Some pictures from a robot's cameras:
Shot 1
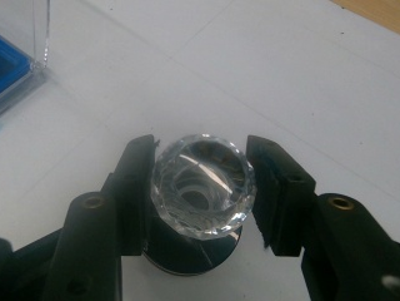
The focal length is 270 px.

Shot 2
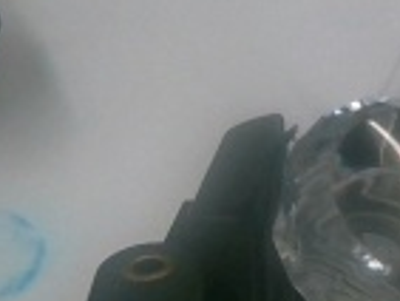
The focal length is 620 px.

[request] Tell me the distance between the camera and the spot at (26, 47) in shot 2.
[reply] 35.8 centimetres
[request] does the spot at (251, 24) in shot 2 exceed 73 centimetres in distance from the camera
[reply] No
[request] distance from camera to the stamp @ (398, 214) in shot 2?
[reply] 8.4 centimetres
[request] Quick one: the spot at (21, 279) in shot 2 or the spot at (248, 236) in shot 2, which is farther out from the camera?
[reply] The spot at (21, 279) in shot 2
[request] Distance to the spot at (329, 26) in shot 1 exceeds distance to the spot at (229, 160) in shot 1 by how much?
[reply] 15.0 centimetres
